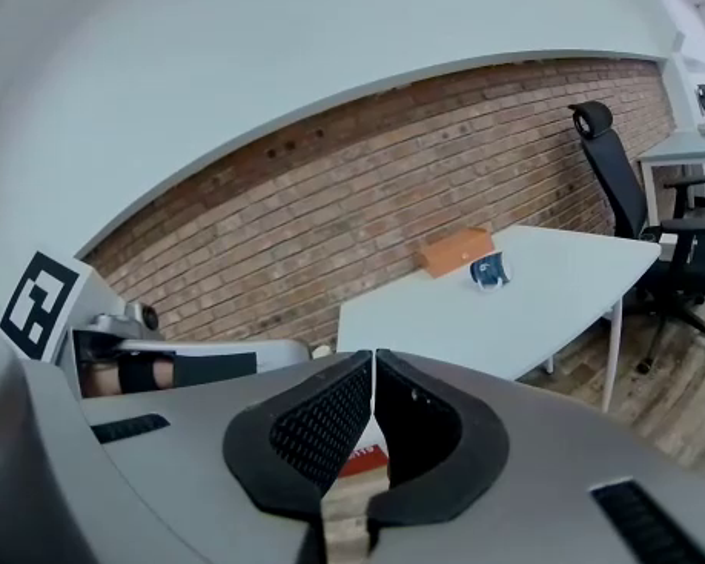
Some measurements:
From where the picture was taken, the spot at pixel (562, 157) is about 28.8 inches away.
The z-distance from the camera to the cup at (489, 271) is 20.3 inches.
Relative to the camera, the spot at pixel (357, 265) sits at a depth of 34.1 inches.
In this image, the depth of the spot at pixel (166, 346) is roughly 3.8 inches.
The cup at (489, 271) and the spot at pixel (524, 148) sit about 27.3 inches from each other.
